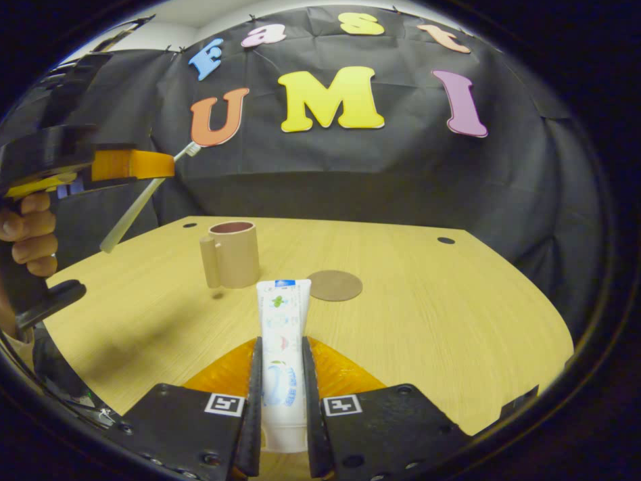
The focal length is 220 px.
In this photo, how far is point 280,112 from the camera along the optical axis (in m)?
0.669

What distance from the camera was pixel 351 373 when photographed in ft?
0.299

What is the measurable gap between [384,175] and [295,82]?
53.6 centimetres

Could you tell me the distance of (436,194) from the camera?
0.614 meters

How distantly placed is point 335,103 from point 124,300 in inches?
33.94

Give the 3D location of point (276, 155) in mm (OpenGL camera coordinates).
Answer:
(-147, 344, -702)

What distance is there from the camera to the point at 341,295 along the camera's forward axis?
0.322 meters

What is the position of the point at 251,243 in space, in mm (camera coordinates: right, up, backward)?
(-109, -5, -329)

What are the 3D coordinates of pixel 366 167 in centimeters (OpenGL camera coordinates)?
(15.2, 26.0, -64.0)

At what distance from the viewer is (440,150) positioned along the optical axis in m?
0.546

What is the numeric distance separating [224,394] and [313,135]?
774 millimetres

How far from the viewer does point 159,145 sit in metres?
0.729

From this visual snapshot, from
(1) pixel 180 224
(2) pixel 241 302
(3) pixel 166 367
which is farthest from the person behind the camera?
(1) pixel 180 224

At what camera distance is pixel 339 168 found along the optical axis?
66.1 cm

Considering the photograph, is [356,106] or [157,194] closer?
[356,106]

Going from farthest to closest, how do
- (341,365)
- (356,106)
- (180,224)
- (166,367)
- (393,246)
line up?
1. (180,224)
2. (356,106)
3. (393,246)
4. (166,367)
5. (341,365)

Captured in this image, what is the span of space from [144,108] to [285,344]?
128.5 centimetres

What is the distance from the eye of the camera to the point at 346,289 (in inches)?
13.33

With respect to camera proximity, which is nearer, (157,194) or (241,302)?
(241,302)

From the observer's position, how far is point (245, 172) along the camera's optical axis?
0.724m

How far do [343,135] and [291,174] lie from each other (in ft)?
0.762

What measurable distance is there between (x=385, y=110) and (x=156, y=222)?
3.713ft

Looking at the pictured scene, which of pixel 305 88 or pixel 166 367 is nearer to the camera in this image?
pixel 166 367
